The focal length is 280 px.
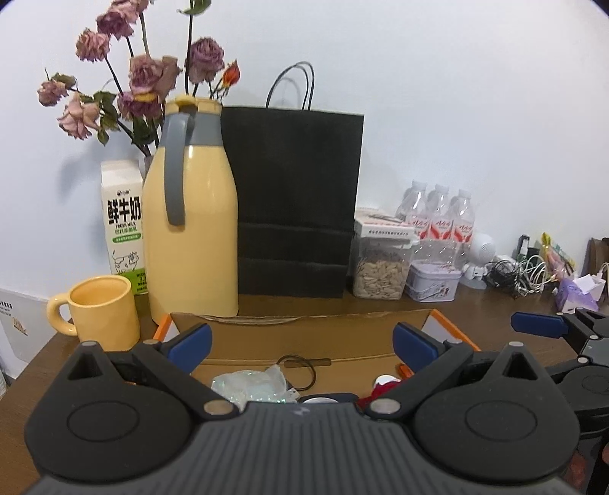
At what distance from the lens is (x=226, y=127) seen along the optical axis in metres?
0.433

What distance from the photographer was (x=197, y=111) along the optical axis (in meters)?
0.304

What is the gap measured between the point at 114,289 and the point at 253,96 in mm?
436

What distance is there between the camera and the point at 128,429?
0.144ft

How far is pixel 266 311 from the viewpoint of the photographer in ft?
1.505

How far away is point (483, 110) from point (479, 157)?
0.128 meters

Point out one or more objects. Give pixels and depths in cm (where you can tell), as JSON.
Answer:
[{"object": "mug", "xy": [103, 308], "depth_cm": 26.9}, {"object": "wooden table", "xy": [495, 308], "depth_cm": 50.4}, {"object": "clear plastic bag", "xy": [251, 385]}, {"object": "black paper bag", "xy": [295, 201], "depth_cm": 47.3}, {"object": "cardboard box", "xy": [305, 335], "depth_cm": 32.0}, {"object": "yellow jug", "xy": [192, 228], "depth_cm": 32.4}]

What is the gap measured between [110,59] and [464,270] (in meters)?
1.005

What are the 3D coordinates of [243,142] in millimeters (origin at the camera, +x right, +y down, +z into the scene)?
(-100, -187, 444)

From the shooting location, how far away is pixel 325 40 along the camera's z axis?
0.471m

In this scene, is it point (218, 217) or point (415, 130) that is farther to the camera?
point (415, 130)

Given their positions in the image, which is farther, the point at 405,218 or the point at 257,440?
the point at 405,218

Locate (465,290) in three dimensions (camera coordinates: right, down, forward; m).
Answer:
(0.386, 0.085, 0.591)

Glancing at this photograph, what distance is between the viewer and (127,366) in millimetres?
80

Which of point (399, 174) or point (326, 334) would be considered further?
point (399, 174)

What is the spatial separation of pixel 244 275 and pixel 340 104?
0.391m

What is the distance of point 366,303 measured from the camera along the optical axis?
51.1 centimetres

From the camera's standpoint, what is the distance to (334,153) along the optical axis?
0.446m
